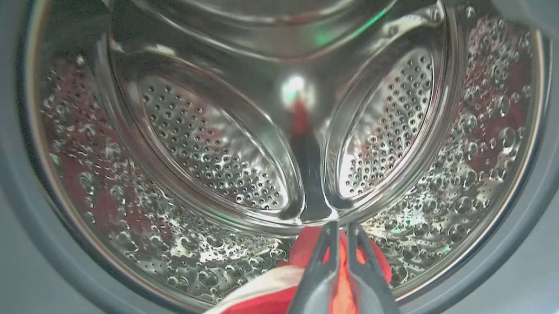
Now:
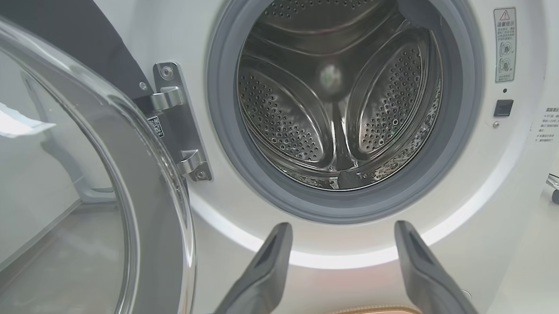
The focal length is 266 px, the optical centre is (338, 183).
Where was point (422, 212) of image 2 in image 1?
out of view
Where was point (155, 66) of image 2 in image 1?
out of view
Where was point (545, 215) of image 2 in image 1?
hidden
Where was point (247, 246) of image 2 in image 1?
out of view
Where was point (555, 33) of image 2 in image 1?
out of view
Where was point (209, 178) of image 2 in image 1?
out of view
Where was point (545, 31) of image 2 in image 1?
out of view
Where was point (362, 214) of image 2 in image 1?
out of view
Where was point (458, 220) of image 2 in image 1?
out of view
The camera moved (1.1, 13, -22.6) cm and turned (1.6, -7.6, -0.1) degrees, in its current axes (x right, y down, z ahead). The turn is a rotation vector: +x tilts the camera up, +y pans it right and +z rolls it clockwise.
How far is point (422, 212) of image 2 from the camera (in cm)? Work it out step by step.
Match in image 1: out of view, so can't triangulate
Estimated depth ≈ 40.0 cm
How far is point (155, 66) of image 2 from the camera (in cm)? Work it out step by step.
Match in image 1: out of view, so can't triangulate
Estimated depth ≈ 26.4 cm
